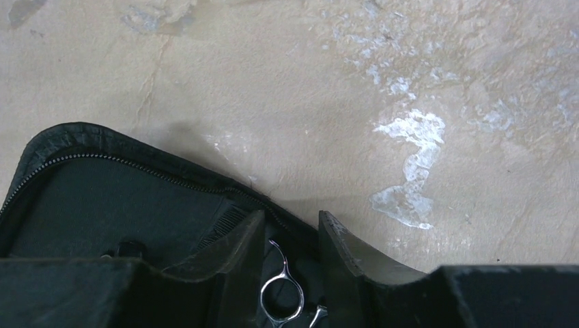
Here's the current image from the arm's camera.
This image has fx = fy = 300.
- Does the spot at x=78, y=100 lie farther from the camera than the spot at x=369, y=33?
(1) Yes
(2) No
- 1
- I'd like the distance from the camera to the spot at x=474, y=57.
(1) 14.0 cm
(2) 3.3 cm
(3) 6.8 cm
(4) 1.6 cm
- 1
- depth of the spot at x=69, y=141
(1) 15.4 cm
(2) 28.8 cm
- 1
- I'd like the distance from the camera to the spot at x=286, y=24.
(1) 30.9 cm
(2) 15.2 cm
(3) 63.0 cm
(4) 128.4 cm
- 2
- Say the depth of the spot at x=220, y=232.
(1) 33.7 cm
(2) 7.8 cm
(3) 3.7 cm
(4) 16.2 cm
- 4
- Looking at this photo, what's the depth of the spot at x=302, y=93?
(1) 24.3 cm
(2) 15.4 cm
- 2
